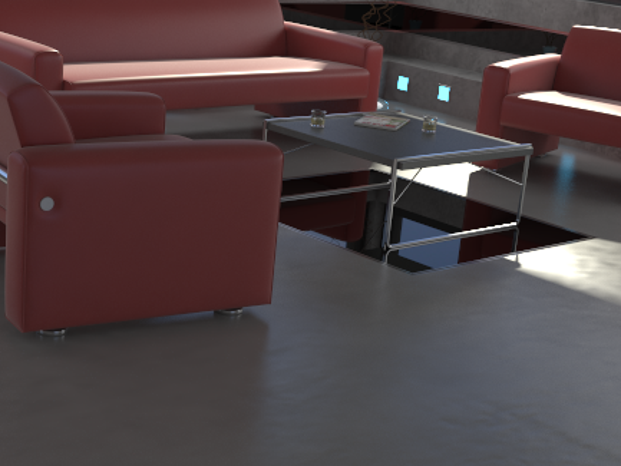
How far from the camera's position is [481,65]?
10.1 meters

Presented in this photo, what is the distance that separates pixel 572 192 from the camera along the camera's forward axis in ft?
24.9

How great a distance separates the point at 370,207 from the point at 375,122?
0.45 metres

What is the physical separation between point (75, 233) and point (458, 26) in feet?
20.8

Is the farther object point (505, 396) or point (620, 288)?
point (620, 288)

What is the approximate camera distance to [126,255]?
453 centimetres

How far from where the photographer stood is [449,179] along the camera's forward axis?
25.0ft

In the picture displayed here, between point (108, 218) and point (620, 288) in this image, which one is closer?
point (108, 218)

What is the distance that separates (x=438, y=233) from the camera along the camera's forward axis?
21.0ft

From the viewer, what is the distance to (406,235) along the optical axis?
6302mm

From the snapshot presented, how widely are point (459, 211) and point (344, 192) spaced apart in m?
0.65

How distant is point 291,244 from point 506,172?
2.44 m

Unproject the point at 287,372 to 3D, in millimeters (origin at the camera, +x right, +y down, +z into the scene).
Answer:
(-80, 484, 4399)

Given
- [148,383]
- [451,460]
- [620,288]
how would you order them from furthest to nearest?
1. [620,288]
2. [148,383]
3. [451,460]

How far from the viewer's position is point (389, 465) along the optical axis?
12.3ft

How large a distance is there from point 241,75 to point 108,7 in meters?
0.97

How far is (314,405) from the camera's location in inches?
163

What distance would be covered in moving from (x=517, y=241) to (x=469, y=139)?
610mm

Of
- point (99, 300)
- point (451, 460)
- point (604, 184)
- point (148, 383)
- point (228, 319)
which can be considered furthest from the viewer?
point (604, 184)

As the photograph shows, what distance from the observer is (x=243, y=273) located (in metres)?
4.83

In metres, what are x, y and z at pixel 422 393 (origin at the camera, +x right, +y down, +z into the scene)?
(0.38, 0.55, 4.33)

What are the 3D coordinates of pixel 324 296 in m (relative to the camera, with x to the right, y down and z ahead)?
(0.06, 0.26, 5.25)

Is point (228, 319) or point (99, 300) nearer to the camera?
point (99, 300)
